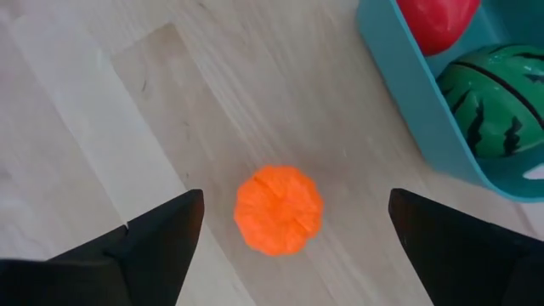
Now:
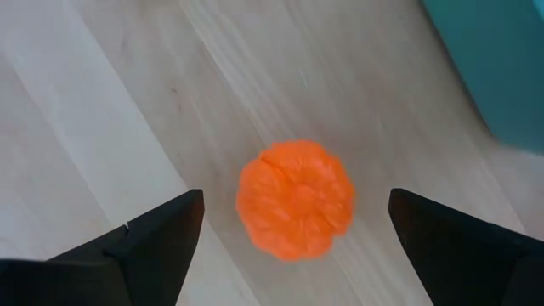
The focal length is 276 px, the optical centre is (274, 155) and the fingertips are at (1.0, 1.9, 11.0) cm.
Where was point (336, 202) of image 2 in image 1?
[309, 213]
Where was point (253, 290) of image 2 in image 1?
[244, 282]
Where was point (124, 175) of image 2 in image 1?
[139, 187]
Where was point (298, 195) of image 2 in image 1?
[281, 208]
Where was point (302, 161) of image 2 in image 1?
[284, 182]
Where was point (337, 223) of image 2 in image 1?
[310, 229]
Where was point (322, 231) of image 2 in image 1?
[299, 235]
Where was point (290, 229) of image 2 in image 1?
[275, 233]
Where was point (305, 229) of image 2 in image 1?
[286, 233]
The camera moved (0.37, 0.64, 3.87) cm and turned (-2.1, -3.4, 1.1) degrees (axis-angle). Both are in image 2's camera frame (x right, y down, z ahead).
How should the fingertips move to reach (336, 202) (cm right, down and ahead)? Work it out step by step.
Same point in image 1: (309, 213)
Lens distortion: small
Corrected for the turn = (309, 213) rotated by (2.1, 3.4, -1.1) degrees = (327, 202)
Shift in x = 327 - 336 = -9 px, too small to triangulate
Depth by eye ~ 11.1 cm
Right of the camera = (x - centre x) * depth / focal length = (336 - 274) * 11.1 / 276 = 2.5 cm
Down from the camera = (y - centre y) * depth / focal length = (202 - 155) * 11.1 / 276 = 1.9 cm
From the fingertips = (right, down, depth) - fingertips = (2.5, 1.9, 11.1) - (1.0, 1.9, 11.0) = (1.5, 0.0, 0.1) cm
Would closing now pinch that exact spot? yes
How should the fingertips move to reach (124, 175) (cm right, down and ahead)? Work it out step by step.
Same point in image 1: (139, 187)
Lens distortion: small
Corrected for the turn = (139, 187) rotated by (2.1, 3.4, -1.1) degrees = (160, 178)
Shift in x = 160 - 124 = 36 px
Pixels from centre = 160 - 274 = -114 px
Depth = (focal length * move right - pixels from centre * move ahead) / shift = (276 * 0.37 - (-114) * 3.87) / 36 = (102.12 - (-441.18)) / 36 = 543.3 / 36 = 15.1 cm
Right of the camera = (x - centre x) * depth / focal length = (124 - 274) * 15.1 / 276 = -8.2 cm
Down from the camera = (y - centre y) * depth / focal length = (175 - 155) * 15.1 / 276 = 1.1 cm
From the fingertips = (right, down, depth) - fingertips = (-8.2, 1.1, 15.1) - (1.0, 1.9, 11.0) = (-9.2, -0.8, 4.1) cm
Would closing now pinch that exact spot? no
